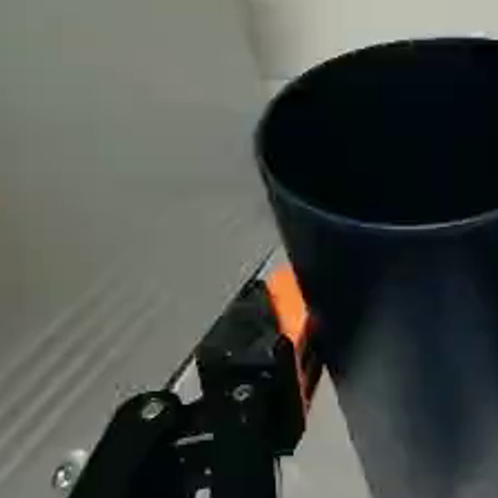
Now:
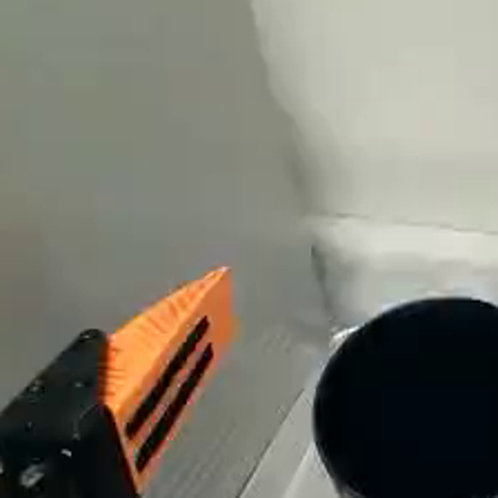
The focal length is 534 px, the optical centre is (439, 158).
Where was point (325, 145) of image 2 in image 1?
out of view
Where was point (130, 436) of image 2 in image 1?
on the gripper
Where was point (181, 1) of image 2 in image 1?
out of view
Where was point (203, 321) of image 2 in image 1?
on the gripper
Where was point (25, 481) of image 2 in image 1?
on the gripper
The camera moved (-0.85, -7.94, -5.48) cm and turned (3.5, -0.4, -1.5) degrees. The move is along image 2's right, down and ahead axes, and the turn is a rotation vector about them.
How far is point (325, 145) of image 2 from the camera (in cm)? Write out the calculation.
In image 1: out of view, so can't triangulate
Depth by eye ≈ 40.1 cm
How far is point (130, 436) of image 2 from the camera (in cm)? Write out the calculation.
In image 1: it moves with the camera, so can't triangulate
Depth by eye ≈ 12.2 cm
